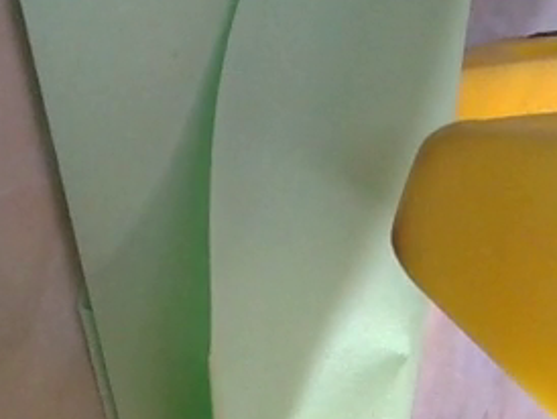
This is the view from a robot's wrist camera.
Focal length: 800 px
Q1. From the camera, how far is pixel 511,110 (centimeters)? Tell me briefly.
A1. Estimated at 11.5 centimeters.

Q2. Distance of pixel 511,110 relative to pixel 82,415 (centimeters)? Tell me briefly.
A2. ~7.2 centimeters

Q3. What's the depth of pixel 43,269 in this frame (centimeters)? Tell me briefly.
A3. Close to 7.1 centimeters.

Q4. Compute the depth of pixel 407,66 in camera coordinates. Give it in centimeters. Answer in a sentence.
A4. It's about 10.9 centimeters away.

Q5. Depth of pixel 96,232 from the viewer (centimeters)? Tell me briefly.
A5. 7.6 centimeters or so.

